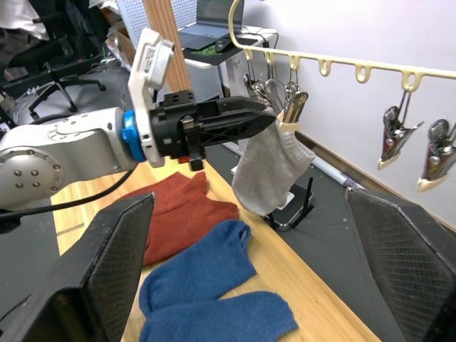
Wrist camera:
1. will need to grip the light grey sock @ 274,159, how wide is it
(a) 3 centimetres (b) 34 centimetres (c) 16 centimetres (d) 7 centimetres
(d) 7 centimetres
